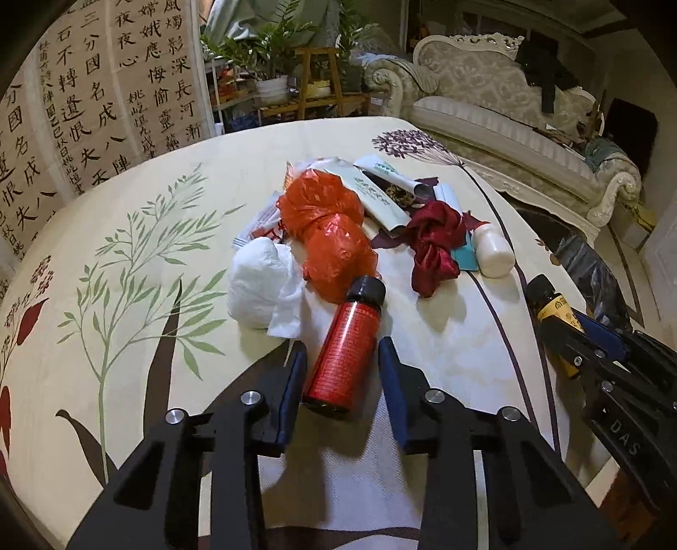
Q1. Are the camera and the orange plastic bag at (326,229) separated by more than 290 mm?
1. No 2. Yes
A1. 1.

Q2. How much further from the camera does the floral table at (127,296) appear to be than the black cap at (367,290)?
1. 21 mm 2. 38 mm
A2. 1.

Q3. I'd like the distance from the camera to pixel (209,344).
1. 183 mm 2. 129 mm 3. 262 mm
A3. 2.

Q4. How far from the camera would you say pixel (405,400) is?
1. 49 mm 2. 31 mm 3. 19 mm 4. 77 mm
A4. 4.

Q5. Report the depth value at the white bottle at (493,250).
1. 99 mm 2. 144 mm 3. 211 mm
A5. 2.

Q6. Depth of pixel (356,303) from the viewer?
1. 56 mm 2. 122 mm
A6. 2.

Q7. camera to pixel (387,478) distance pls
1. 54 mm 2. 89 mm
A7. 2.

